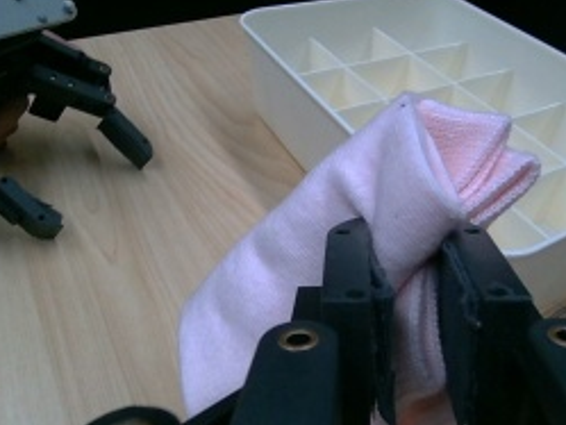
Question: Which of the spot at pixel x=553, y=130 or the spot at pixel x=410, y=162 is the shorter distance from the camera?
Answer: spot at pixel x=410, y=162

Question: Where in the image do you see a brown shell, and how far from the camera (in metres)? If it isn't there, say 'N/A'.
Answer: N/A

